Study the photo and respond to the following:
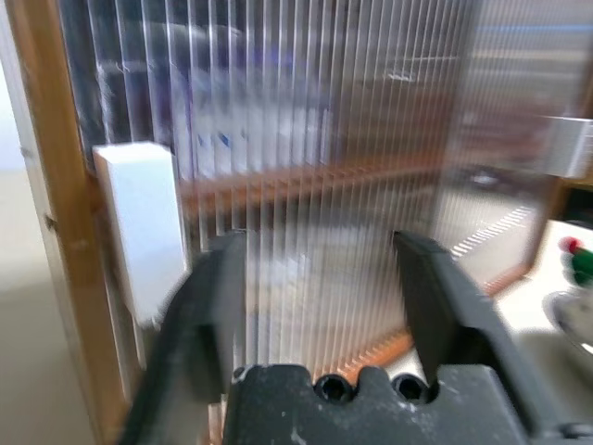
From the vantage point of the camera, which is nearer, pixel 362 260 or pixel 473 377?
pixel 473 377

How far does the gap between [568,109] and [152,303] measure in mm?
385

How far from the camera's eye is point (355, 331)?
0.235 m

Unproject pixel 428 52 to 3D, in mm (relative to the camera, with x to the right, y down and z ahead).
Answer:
(72, -94, 198)

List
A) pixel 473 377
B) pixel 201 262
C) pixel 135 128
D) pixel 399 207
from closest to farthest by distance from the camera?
pixel 473 377 < pixel 201 262 < pixel 135 128 < pixel 399 207

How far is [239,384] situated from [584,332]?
0.325 meters

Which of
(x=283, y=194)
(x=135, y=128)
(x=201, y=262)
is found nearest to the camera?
(x=201, y=262)

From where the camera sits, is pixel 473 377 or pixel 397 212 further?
pixel 397 212

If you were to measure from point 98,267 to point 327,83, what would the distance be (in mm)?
122

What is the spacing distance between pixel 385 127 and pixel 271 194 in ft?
0.259

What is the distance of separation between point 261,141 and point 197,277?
0.087m

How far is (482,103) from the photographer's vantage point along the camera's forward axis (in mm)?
240

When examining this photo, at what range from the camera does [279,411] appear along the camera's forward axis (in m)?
0.057

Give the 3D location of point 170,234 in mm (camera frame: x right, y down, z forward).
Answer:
(-41, 3, 117)

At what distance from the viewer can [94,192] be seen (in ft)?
0.381

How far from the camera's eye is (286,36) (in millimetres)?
147

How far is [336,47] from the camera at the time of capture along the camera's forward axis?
0.537 ft

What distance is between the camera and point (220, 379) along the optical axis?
0.078 m

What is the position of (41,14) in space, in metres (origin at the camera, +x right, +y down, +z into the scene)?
(-0.067, -0.055, 0.094)

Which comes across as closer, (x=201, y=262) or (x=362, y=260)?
(x=201, y=262)

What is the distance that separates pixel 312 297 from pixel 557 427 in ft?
0.482

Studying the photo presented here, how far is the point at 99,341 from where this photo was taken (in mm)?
132

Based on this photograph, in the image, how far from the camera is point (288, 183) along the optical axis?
170 millimetres
